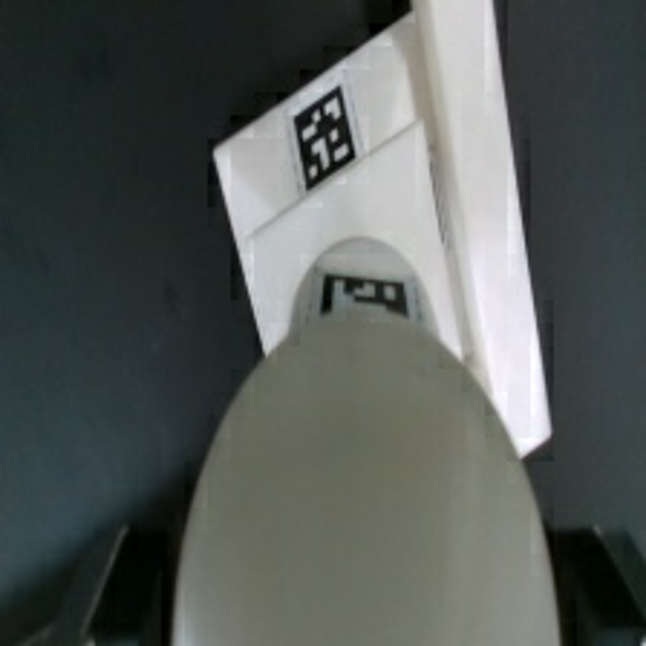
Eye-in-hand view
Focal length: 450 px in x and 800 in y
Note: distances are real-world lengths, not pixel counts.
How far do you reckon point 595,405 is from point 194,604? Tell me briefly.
I get 20.6 centimetres.

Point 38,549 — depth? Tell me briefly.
Approximately 21.7 centimetres.

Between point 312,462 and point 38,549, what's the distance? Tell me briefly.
My estimate is 20.7 centimetres.

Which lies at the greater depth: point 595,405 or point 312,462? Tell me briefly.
Probably point 595,405.

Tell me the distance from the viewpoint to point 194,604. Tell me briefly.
It's about 6.5 centimetres away.

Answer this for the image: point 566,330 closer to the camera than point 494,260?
No

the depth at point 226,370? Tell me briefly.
Roughly 20.5 centimetres.

